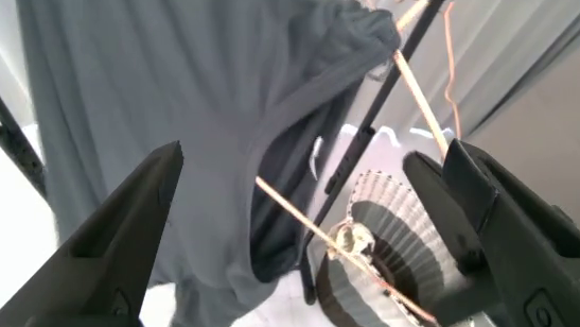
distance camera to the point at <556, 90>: 1.20 m
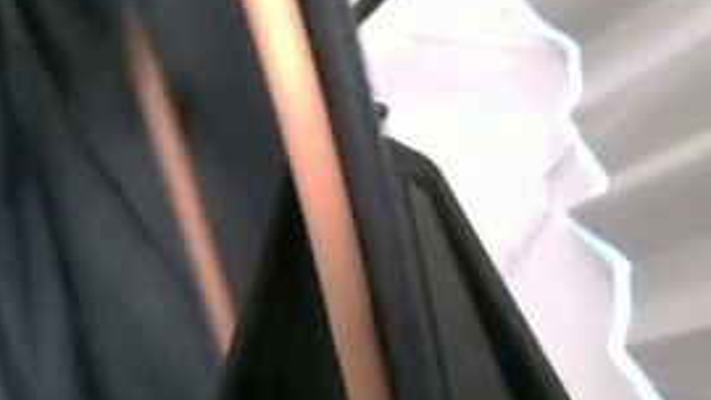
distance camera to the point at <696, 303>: 1.33 m
